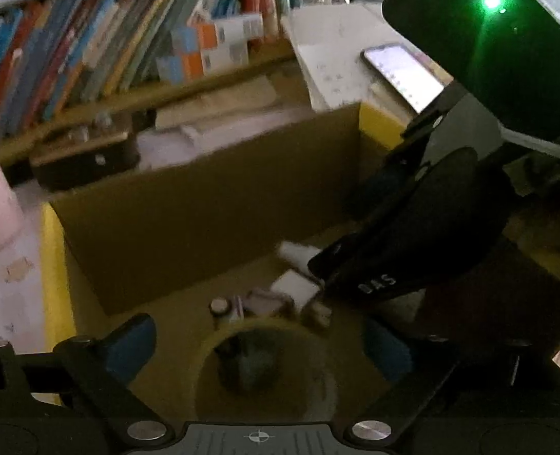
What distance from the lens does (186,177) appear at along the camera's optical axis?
238 millimetres

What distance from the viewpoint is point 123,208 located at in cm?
22.7

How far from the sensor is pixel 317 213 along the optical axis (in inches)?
12.41

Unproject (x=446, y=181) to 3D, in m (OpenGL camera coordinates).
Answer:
(0.059, 0.016, -0.127)

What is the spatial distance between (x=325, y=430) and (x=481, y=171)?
0.304 ft

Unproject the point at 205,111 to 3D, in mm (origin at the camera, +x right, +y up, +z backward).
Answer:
(-106, 166, -523)

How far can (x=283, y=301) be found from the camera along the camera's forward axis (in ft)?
0.80

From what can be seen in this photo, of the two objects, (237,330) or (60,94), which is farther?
(60,94)

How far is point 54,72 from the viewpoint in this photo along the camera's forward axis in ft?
1.52

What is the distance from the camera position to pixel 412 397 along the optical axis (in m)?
0.07

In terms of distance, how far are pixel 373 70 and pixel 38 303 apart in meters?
0.48

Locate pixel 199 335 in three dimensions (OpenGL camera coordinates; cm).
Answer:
(-5.8, -7.9, -26.7)

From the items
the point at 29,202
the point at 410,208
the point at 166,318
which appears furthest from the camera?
the point at 29,202

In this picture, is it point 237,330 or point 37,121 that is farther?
point 37,121

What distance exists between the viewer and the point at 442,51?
86 millimetres

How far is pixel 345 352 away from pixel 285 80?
0.47 meters

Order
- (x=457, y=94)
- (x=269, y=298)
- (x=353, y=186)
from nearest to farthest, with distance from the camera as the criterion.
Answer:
(x=457, y=94) → (x=269, y=298) → (x=353, y=186)

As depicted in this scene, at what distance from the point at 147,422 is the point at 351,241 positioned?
0.430 ft

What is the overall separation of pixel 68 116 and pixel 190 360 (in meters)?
0.44

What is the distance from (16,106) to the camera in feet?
1.48

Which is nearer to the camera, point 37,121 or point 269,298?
point 269,298

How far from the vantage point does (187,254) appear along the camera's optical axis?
27.5 cm

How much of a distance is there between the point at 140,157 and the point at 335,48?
30.2cm
